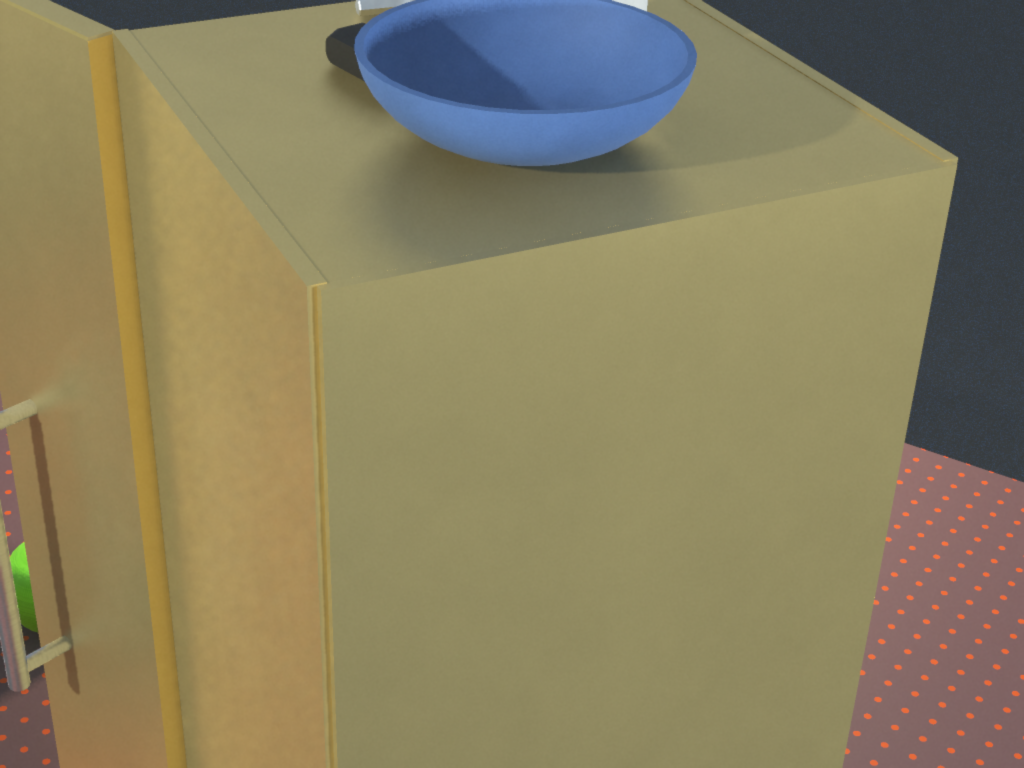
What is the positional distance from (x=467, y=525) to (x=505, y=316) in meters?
0.077

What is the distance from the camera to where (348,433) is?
50.3cm

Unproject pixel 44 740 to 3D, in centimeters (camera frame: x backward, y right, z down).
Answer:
(-109.4, -30.8, 23.5)

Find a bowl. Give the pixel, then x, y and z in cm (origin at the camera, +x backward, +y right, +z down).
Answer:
(525, 75), at (-59.7, 0.5, -11.1)

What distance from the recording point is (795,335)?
0.567 metres

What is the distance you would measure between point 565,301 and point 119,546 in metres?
0.349

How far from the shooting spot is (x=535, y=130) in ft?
1.673

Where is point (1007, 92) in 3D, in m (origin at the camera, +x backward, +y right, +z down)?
(-3.936, 1.174, -0.691)

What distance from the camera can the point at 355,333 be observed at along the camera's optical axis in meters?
0.486

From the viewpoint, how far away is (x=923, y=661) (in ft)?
3.892

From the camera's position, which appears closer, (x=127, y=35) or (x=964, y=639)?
(x=127, y=35)

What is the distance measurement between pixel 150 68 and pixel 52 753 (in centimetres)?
61.8

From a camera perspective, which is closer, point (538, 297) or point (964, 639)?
point (538, 297)

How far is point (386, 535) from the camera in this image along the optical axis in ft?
1.740

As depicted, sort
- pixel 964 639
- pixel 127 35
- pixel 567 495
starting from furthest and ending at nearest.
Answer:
pixel 964 639 → pixel 127 35 → pixel 567 495

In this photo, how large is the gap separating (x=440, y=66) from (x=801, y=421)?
18.0 cm

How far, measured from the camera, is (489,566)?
557 millimetres

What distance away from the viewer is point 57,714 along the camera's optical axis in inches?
36.11
